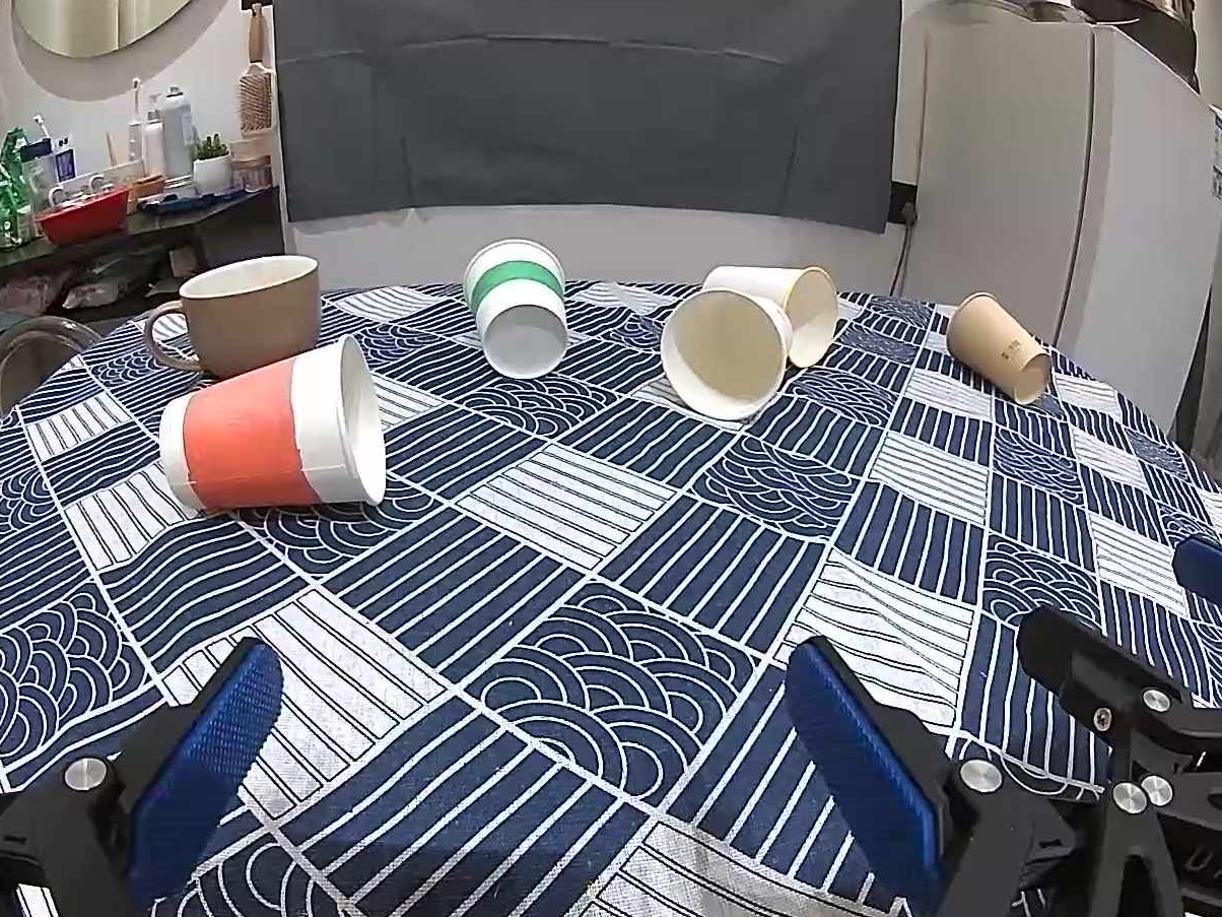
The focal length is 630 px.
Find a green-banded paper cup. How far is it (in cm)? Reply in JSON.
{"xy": [512, 280], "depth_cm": 38.7}
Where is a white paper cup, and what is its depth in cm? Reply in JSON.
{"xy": [726, 344], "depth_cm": 34.5}
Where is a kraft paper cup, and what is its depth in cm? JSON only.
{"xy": [986, 339], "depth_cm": 40.6}
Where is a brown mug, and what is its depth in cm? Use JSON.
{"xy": [253, 312], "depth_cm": 36.0}
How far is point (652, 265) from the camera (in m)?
1.104
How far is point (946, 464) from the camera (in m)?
0.313
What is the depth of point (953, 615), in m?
0.210
